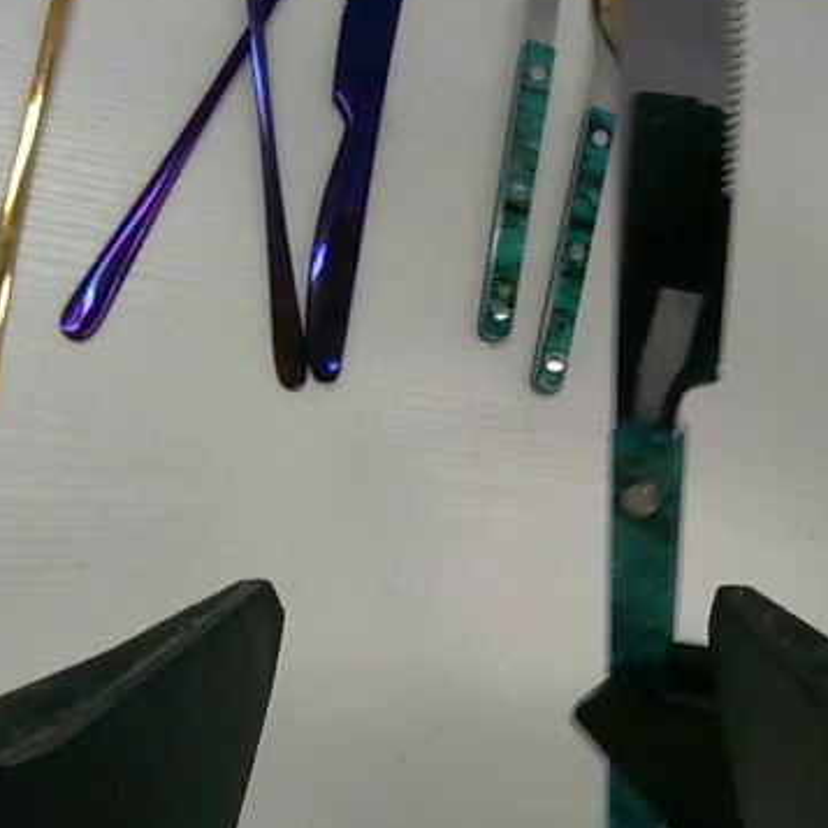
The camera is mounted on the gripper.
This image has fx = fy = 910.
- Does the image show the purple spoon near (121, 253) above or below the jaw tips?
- above
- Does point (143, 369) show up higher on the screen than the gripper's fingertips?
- yes
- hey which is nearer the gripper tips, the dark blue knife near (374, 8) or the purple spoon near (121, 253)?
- the purple spoon
